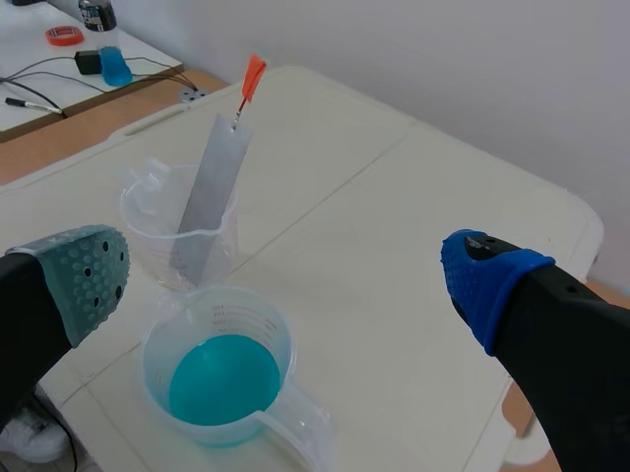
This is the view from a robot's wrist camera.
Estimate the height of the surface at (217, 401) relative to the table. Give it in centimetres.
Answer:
approx. 1.5 cm
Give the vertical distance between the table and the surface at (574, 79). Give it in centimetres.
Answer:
approx. 7.7 cm
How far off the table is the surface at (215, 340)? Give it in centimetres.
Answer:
approx. 3.1 cm
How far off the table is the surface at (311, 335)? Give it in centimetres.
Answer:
approx. 0.0 cm
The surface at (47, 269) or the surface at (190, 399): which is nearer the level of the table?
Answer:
the surface at (190, 399)
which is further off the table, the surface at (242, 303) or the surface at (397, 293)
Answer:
the surface at (242, 303)
